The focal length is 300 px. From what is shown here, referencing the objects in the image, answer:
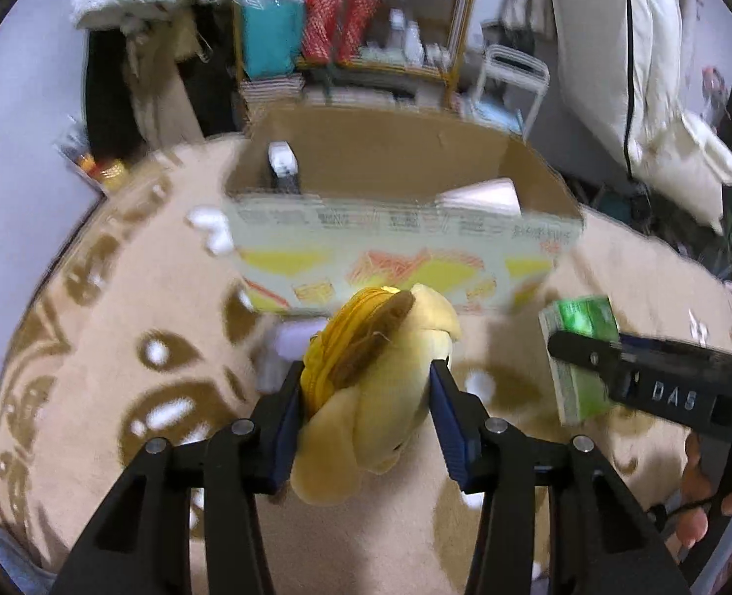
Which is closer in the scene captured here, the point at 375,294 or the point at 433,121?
the point at 375,294

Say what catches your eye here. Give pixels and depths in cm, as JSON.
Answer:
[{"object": "yellow plush toy", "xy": [373, 392], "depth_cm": 10.1}, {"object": "pack", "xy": [584, 394], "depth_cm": 13.3}, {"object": "open cardboard box", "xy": [402, 244], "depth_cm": 17.7}]

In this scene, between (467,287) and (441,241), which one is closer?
(441,241)

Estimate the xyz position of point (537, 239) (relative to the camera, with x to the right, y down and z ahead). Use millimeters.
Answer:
(116, -39, 180)

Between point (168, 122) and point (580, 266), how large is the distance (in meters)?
1.14

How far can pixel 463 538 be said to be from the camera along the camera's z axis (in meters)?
0.15

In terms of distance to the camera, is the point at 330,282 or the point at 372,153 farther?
the point at 372,153

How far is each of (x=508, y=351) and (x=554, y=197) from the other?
0.14 m

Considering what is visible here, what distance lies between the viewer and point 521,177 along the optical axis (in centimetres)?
24.9

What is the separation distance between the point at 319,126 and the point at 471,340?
8.96 inches

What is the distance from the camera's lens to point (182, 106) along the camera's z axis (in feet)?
2.26

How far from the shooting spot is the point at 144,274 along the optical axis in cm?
23.7

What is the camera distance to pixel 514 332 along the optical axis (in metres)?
0.25

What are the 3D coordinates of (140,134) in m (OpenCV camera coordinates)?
(-0.726, -0.516, 0.664)

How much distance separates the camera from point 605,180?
112.7cm

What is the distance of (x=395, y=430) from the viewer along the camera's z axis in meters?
0.10

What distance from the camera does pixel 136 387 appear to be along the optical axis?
0.18 metres

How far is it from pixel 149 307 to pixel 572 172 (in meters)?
1.66
